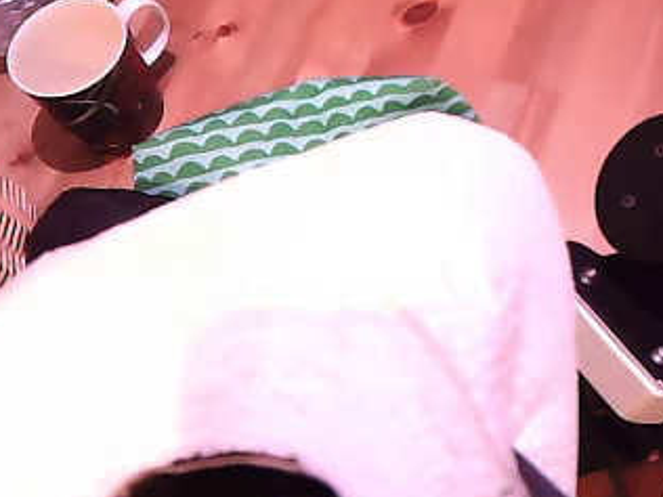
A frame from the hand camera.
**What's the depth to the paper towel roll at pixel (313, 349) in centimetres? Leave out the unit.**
9.9

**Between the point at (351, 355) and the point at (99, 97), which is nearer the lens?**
point at (351, 355)

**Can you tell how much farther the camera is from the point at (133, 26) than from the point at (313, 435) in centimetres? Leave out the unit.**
56.3

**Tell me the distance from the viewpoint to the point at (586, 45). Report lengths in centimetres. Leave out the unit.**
63.7

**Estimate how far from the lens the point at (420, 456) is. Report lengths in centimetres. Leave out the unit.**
9.8

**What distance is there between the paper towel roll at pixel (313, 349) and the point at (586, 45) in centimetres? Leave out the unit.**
58.4

